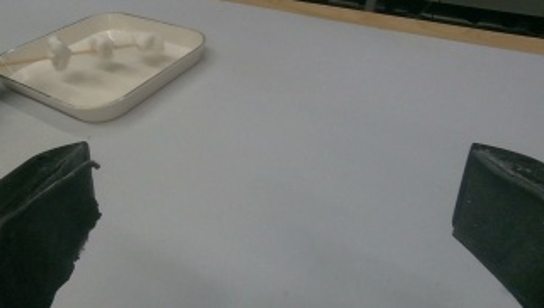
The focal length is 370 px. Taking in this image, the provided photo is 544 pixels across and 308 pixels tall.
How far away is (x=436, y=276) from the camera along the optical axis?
0.614ft

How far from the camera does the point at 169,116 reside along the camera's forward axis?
0.274m

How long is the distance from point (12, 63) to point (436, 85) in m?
0.371

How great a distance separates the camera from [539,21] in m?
1.563

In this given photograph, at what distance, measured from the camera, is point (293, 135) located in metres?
0.263

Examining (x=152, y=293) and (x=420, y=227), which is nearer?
(x=152, y=293)

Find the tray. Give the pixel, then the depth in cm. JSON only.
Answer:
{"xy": [133, 102], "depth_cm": 27.4}

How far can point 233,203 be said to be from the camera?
0.703 ft

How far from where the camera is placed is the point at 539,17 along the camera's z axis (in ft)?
5.065

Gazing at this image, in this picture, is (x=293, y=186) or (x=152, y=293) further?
(x=293, y=186)

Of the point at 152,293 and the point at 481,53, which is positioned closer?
the point at 152,293

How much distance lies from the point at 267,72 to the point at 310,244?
0.586 feet

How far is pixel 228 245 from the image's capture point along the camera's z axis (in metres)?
0.193

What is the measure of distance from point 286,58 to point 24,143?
0.756ft

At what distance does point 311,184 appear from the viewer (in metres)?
0.229

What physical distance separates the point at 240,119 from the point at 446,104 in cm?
16.0

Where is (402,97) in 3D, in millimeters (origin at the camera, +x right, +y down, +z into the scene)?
(102, -45, 303)

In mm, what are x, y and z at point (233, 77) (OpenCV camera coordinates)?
(-34, -67, 321)
